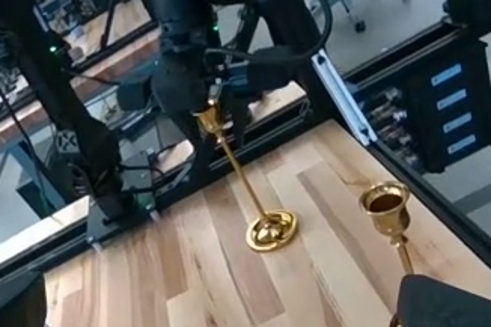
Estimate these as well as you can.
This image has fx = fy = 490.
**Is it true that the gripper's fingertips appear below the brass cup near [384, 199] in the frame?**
yes

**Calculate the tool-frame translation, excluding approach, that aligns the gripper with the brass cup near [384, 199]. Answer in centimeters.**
12.8 centimeters right, then 4.9 centimeters down

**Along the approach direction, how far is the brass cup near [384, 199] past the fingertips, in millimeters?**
232 millimeters

